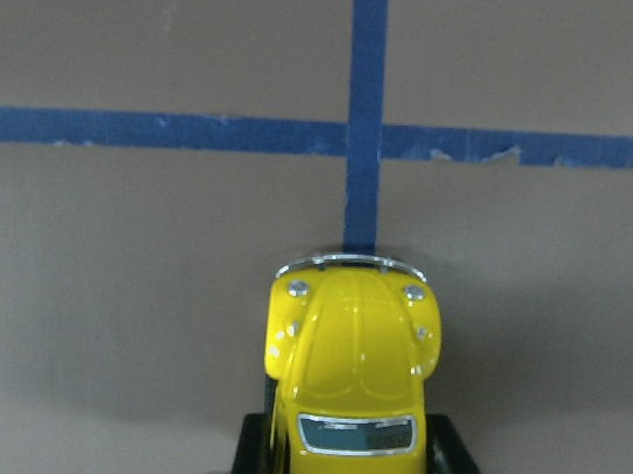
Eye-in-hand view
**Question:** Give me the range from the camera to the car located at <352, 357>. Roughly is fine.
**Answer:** 14 cm from the camera.

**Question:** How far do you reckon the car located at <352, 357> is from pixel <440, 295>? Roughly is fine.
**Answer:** Estimated: 4 cm.

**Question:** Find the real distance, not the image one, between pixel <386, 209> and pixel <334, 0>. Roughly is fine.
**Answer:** About 6 cm.

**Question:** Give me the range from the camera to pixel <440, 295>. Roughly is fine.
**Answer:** Approximately 17 cm.

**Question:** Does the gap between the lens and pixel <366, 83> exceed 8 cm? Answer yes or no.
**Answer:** Yes.

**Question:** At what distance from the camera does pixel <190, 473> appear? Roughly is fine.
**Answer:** Maybe 17 cm.

